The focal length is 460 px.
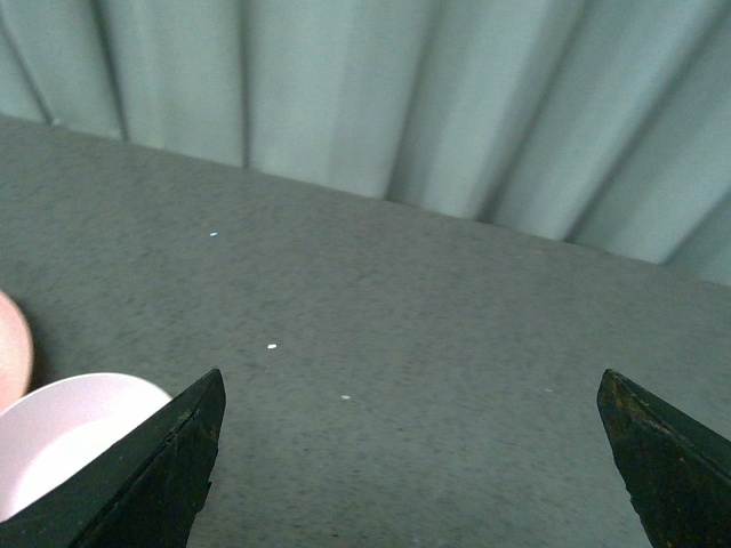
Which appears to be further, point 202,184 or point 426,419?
point 202,184

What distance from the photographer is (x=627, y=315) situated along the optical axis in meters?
0.498

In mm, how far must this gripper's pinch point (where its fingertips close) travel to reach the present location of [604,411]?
45

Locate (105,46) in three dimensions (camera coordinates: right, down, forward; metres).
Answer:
(-0.268, -0.241, 0.464)

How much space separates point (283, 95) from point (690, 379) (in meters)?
0.510

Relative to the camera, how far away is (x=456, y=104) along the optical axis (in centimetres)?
48.5

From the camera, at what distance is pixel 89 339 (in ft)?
1.200

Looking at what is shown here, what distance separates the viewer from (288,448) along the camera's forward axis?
334 millimetres

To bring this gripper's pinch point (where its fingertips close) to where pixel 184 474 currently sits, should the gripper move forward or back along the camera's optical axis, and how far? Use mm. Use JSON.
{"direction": "back", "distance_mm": 19}

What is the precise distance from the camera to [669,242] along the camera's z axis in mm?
569

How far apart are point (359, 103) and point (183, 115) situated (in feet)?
0.641

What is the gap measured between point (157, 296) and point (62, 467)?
155mm

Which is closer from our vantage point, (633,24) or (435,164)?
(633,24)

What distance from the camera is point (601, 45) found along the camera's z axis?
17.44 inches

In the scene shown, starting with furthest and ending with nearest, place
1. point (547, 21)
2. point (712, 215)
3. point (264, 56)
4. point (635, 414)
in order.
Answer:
point (712, 215)
point (264, 56)
point (547, 21)
point (635, 414)

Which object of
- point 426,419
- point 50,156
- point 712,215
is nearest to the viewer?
point 426,419

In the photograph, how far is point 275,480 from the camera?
31.7 centimetres

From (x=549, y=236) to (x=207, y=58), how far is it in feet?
1.475

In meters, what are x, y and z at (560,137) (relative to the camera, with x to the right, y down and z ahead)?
(0.219, -0.161, 0.511)

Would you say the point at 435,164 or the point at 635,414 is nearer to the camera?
the point at 635,414

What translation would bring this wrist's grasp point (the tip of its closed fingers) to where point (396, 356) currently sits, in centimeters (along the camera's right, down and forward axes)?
(2.0, 4.7, 30.7)

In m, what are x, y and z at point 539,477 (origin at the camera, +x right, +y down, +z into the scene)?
(0.136, 0.155, 0.353)

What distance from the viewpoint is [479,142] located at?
1.636 feet

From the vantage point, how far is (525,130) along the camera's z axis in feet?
1.702

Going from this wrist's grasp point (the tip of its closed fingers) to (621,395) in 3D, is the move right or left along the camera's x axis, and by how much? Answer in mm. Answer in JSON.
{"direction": "right", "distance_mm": 44}

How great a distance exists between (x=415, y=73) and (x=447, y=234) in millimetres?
181

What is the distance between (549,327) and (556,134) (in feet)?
0.723
